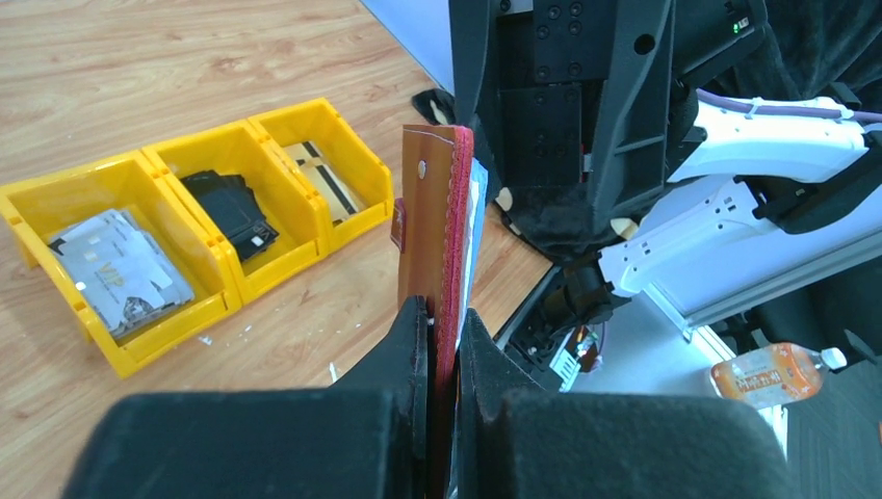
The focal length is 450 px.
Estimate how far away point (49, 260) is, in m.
0.354
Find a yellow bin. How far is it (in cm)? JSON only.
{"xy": [50, 202], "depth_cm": 39.6}
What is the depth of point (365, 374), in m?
0.084
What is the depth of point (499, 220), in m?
0.777
